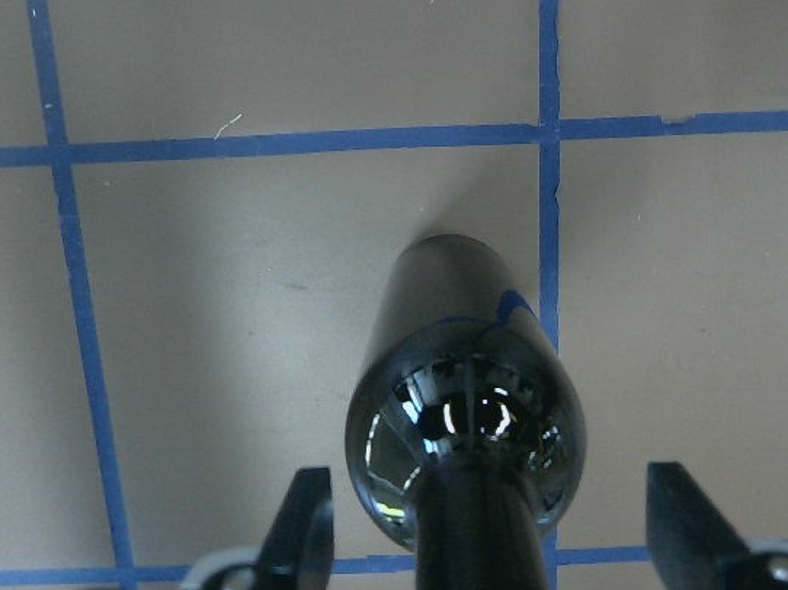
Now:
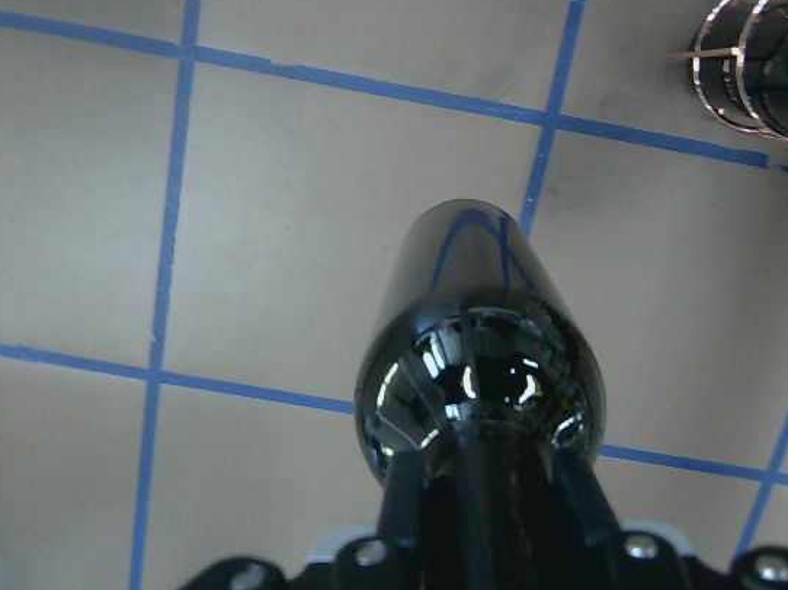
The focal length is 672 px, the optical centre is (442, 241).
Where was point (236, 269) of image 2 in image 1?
[638, 398]
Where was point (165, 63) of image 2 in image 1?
[525, 151]
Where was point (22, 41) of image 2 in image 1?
[332, 166]
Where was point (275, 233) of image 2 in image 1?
[686, 341]
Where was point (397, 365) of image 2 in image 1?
moved
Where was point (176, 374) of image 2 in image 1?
[572, 547]
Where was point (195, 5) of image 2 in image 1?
[553, 67]
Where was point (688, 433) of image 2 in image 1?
out of view
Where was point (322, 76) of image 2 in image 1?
[731, 122]
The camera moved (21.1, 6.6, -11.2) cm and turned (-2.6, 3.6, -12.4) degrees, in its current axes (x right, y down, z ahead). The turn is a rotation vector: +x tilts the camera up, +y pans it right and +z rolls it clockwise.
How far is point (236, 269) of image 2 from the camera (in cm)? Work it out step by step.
Match in image 1: (638, 398)
Lens distortion: small
Without the rotation = (638, 398) rotated by (2.6, -3.6, 12.4) degrees = (558, 397)
Parallax in x = 558 - 236 = 322 px
Pixels from centre = 558 - 442 = 116 px
Depth = (focal length * move right - pixels from centre * move ahead) / parallax = (672 * 21.1 - 116 * (-11.2)) / 322 = (14179.2 - (-1299.2)) / 322 = 15478.4 / 322 = 48.1 cm
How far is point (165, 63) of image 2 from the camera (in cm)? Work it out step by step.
Match in image 1: (525, 151)
Lens distortion: small
Without the rotation = (525, 151) rotated by (2.6, -3.6, 12.4) degrees = (504, 136)
Parallax in x = 504 - 165 = 339 px
Pixels from centre = 504 - 442 = 62 px
Depth = (focal length * move right - pixels from centre * move ahead) / parallax = (672 * 21.1 - 62 * (-11.2)) / 339 = (14179.2 - (-694.4)) / 339 = 14873.6 / 339 = 43.9 cm
